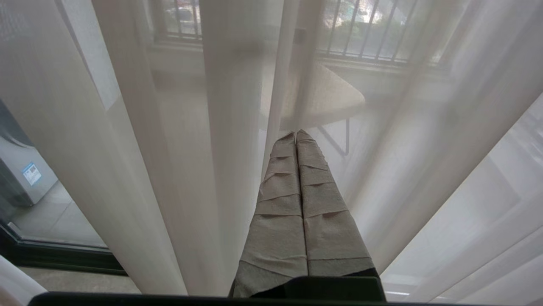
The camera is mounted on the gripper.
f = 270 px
Looking at pixel <56, 218> and pixel <68, 256>, the camera sits closer to pixel <68, 256>.
The distance from the camera to pixel <16, 208> is 1.20 m.
Taking depth into account, pixel <50, 189> and pixel <88, 275> are 0.54 m apart.
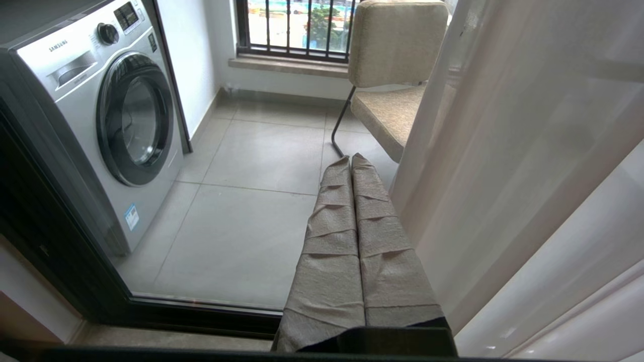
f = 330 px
Looking at pixel <241, 147> and pixel <36, 297>, the camera sits closer to pixel <36, 297>.
The distance from the camera to pixel <340, 26> is 1.97 m.
Taking depth into account, pixel <340, 26> and pixel <241, 147> are 0.95 m apart.
